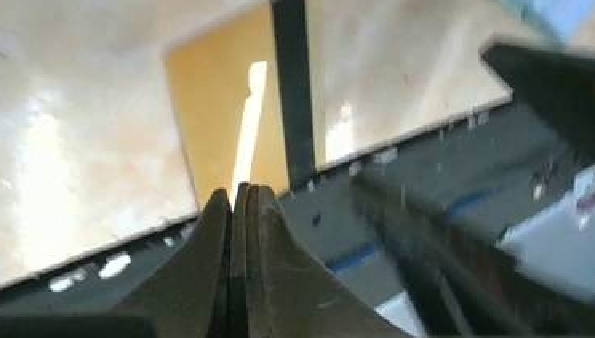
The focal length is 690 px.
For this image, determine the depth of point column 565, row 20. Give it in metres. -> Estimated at 0.297 metres.
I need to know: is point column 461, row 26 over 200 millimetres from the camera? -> Yep
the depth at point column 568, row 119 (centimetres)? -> It's about 24.0 centimetres away.
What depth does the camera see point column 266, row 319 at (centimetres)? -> Its depth is about 8.1 centimetres.
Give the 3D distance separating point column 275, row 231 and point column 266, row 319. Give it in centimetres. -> Roughly 3.8 centimetres.
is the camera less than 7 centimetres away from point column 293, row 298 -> Nope
